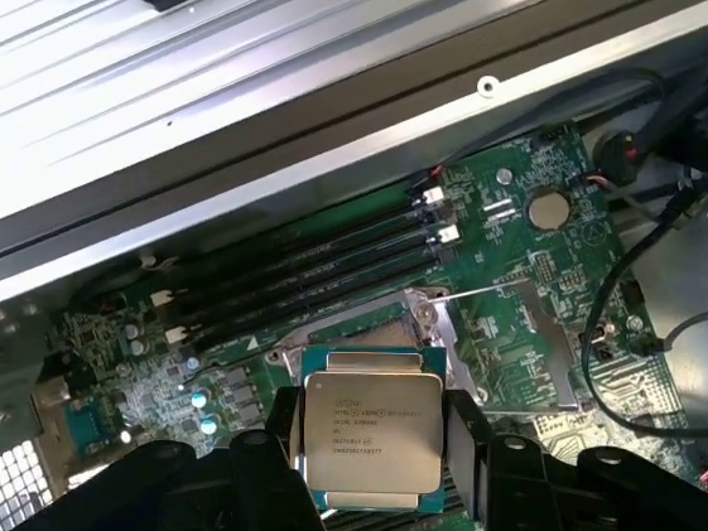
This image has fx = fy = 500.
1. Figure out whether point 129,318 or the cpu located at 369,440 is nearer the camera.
The cpu located at 369,440
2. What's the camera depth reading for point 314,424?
5.4in
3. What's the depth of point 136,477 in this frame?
3.5in
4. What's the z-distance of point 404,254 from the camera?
10.4in
